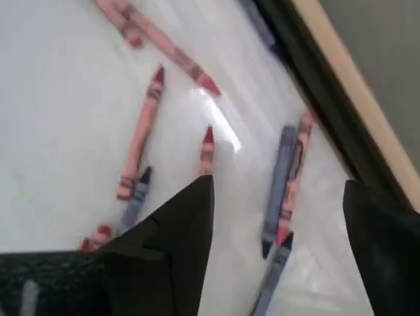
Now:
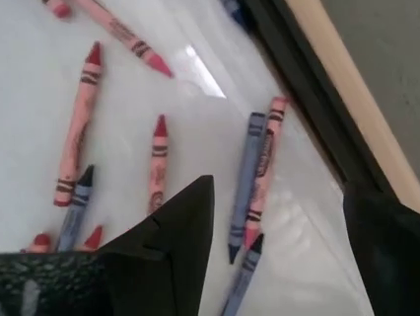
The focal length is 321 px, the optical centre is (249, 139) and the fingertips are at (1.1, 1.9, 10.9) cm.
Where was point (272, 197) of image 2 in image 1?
[302, 199]
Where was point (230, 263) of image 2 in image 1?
[263, 258]
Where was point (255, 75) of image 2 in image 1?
[288, 97]
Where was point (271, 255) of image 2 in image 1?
[300, 252]
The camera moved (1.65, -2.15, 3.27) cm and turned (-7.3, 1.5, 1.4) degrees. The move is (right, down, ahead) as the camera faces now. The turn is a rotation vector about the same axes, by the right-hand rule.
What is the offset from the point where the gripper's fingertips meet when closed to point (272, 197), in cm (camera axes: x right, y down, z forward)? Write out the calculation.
In image 1: (302, 199)
Lens distortion: small
Corrected for the turn = (302, 199) rotated by (7.3, -1.5, -1.4) degrees = (294, 156)
Shift in y = 156 - 197 = -41 px
Pixels from centre = 156 - 139 = 17 px
Depth = (focal length · move down - pixels from centre · move ahead) / shift = (321 · (-2.15) - 17 · 3.27) / (-41) = (-690.15 - 55.59) / (-41) = -745.74 / (-41) = 18.2 cm
Right of the camera = (x - centre x) · depth / focal length = (272 - 249) · 18.2 / 321 = 1.3 cm
Down from the camera = (y - centre y) · depth / focal length = (197 - 139) · 18.2 / 321 = 3.3 cm
Offset = (right, down, depth) - fingertips = (1.3, 3.3, 18.2) - (1.1, 1.9, 10.9) = (0.2, 1.4, 7.3) cm
Between the fingers? no
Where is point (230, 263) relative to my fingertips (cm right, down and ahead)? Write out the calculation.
In image 1: (263, 258)
Lens distortion: small
Corrected for the turn = (263, 258) rotated by (7.3, -1.5, -1.4) degrees = (257, 213)
Shift in y = 213 - 263 = -50 px
Pixels from centre = 213 - 139 = 74 px
Depth = (focal length · move down - pixels from centre · move ahead) / shift = (321 · (-2.15) - 74 · 3.27) / (-50) = (-690.15 - 241.98) / (-50) = -932.13 / (-50) = 18.6 cm
Right of the camera = (x - centre x) · depth / focal length = (230 - 249) · 18.6 / 321 = -1.1 cm
Down from the camera = (y - centre y) · depth / focal length = (263 - 139) · 18.6 / 321 = 7.2 cm
Offset = (right, down, depth) - fingertips = (-1.1, 7.2, 18.6) - (1.1, 1.9, 10.9) = (-2.2, 5.3, 7.7) cm
Between the fingers? no
